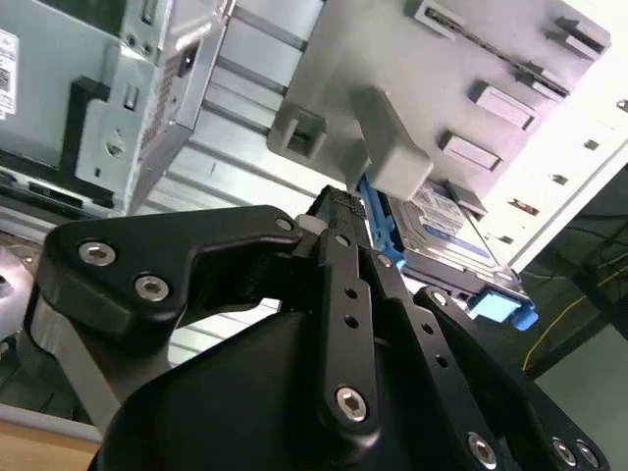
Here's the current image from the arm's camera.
The camera sees point 540,115 at a depth of 0.333m.
Between point 604,107 and the disk located at 444,229, the more distant from the lens is point 604,107.
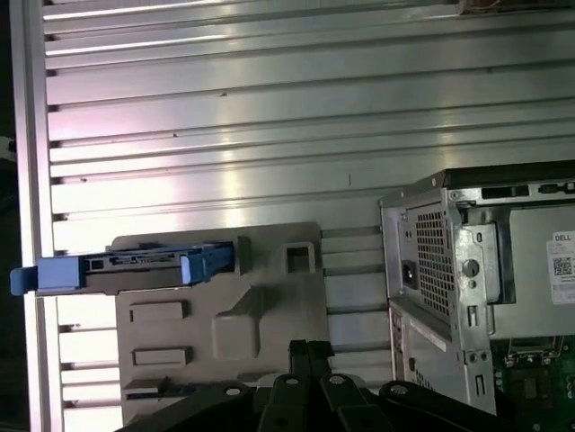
The camera sees the disk located at 136,266 at a depth of 0.221m.
